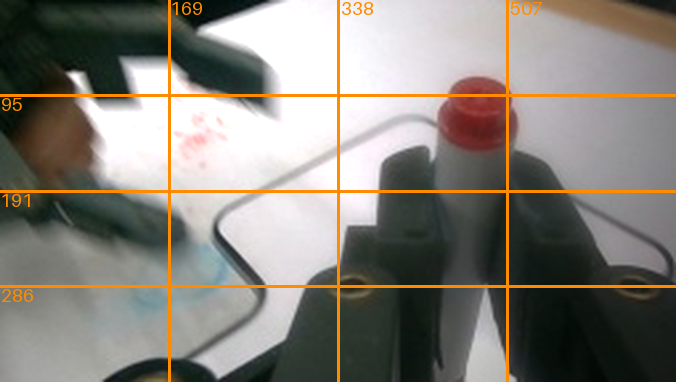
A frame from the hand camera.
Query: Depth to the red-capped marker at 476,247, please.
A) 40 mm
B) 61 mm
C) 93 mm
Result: C
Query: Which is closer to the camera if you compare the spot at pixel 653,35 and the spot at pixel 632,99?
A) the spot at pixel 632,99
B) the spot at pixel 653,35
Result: A
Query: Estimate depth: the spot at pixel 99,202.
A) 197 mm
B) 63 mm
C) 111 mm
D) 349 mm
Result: A
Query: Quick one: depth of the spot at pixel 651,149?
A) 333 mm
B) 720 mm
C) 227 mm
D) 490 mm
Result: A
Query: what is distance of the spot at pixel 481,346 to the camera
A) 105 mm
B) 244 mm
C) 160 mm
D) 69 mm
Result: B
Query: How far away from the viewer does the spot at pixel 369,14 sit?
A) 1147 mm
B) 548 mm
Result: B
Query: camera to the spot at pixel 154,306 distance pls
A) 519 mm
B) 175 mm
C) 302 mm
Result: C
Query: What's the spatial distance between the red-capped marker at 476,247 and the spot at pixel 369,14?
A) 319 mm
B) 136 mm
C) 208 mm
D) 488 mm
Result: D
